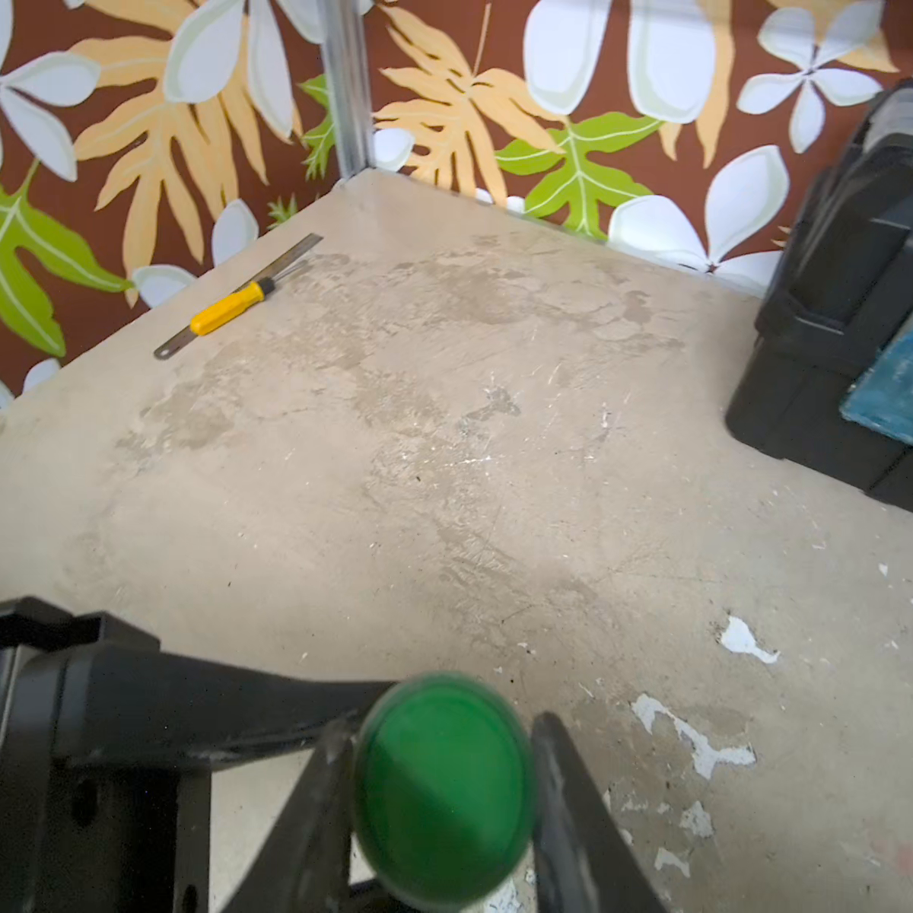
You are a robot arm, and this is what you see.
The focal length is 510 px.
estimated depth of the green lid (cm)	8.7
